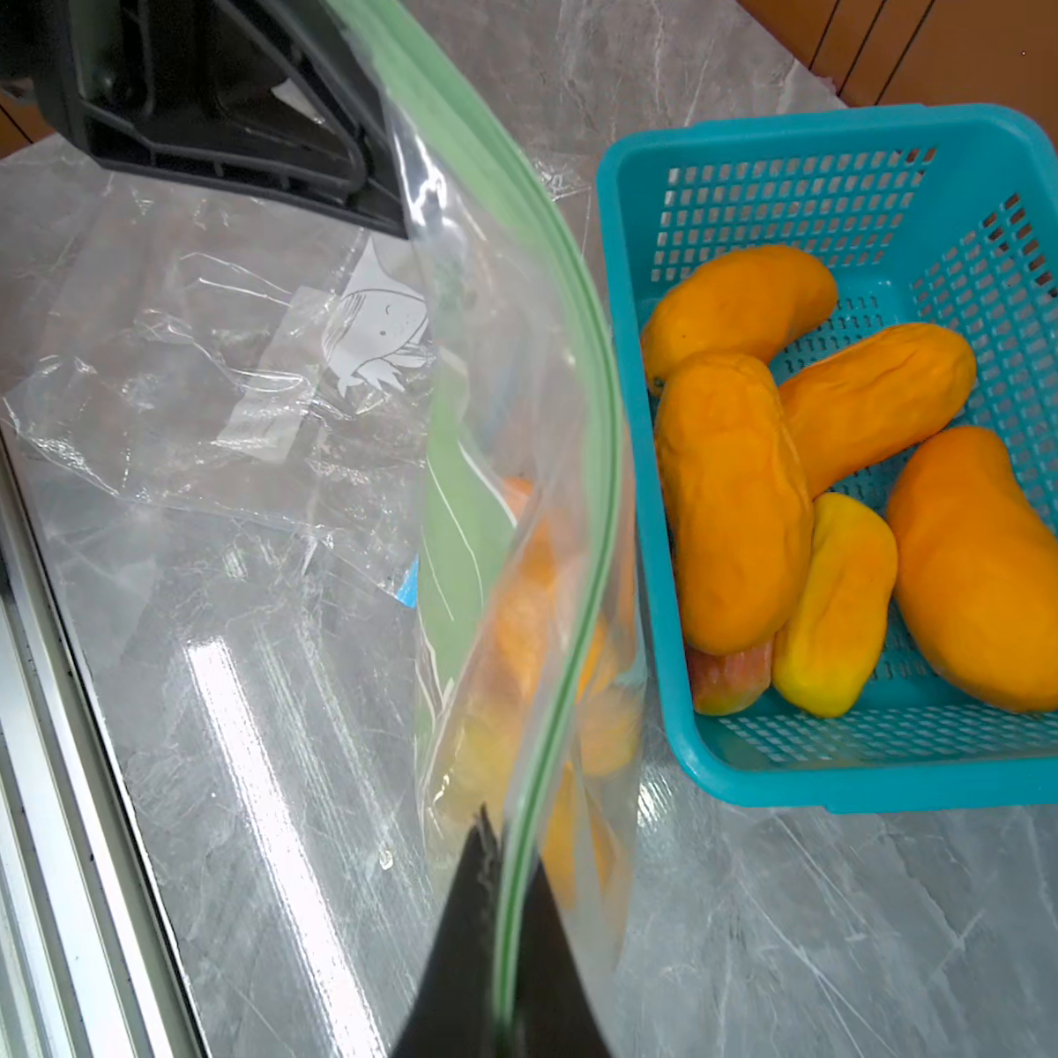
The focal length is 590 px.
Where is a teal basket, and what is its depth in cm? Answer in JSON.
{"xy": [927, 200], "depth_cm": 38.9}
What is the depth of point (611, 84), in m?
0.516
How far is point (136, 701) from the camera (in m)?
0.376
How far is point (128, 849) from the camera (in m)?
0.361
